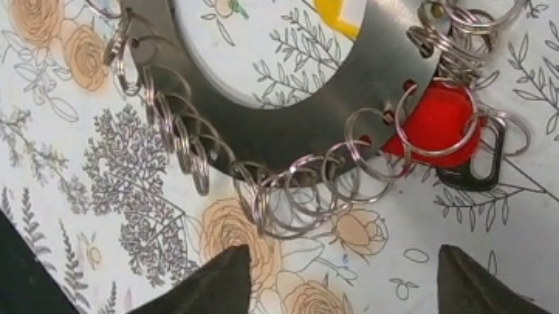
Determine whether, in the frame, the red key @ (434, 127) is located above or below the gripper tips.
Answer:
Above.
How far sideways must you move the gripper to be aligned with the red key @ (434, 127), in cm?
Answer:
2.6cm to the right.
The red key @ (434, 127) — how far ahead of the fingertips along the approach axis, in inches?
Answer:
~1.7in.
